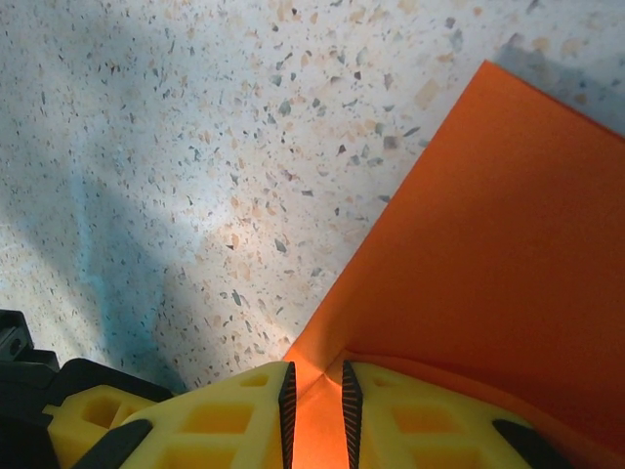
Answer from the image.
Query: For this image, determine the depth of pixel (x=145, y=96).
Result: Approximately 12.5cm.
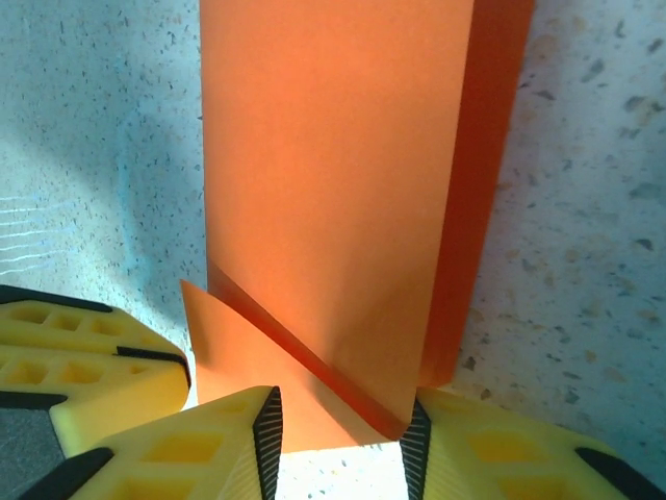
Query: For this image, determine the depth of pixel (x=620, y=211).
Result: Approximately 6.5cm.
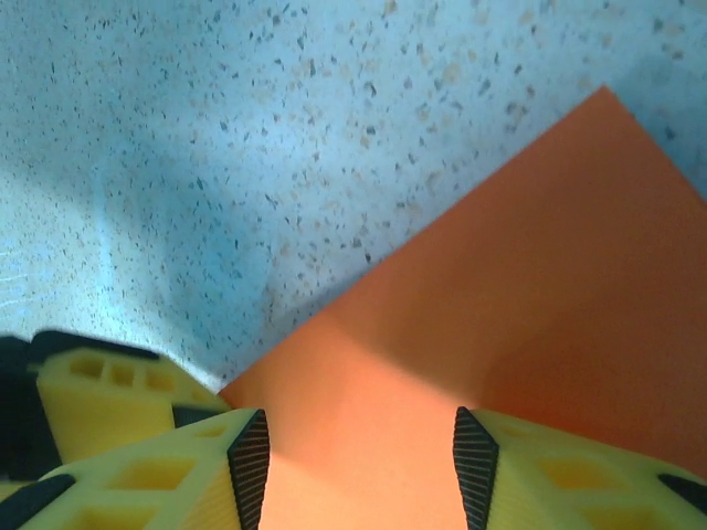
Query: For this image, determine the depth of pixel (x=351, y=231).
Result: Approximately 12.7cm.
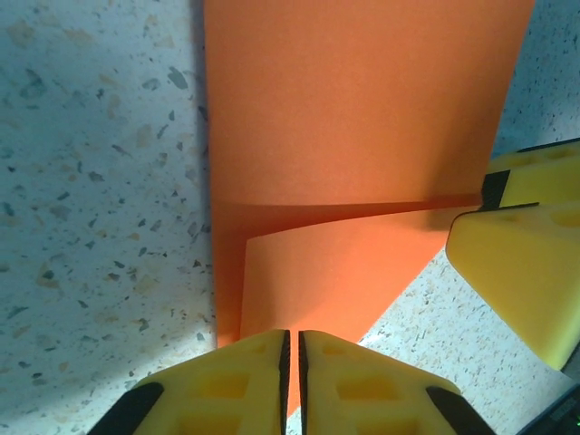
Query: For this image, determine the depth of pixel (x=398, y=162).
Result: Approximately 10.9cm.
